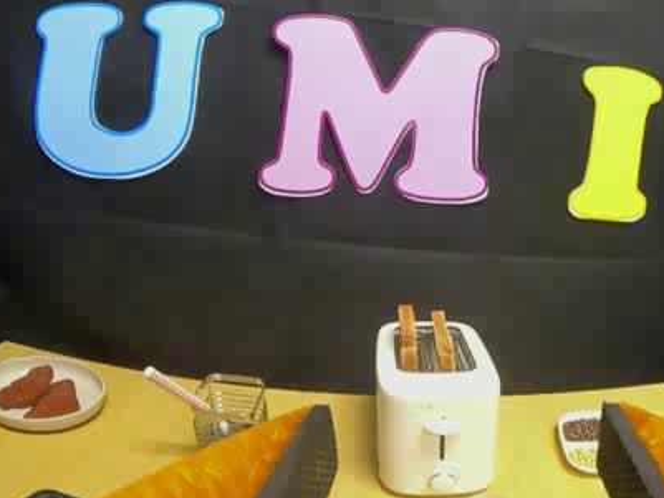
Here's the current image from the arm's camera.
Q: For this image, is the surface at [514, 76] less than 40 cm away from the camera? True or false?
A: False.
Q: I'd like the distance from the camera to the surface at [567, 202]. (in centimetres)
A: 76.3 cm.
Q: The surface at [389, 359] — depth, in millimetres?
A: 533 mm.
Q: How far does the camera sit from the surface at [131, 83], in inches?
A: 29.3 in.
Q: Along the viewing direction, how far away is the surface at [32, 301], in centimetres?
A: 82.8 cm.
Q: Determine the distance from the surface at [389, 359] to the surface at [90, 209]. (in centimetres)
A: 53.5 cm.
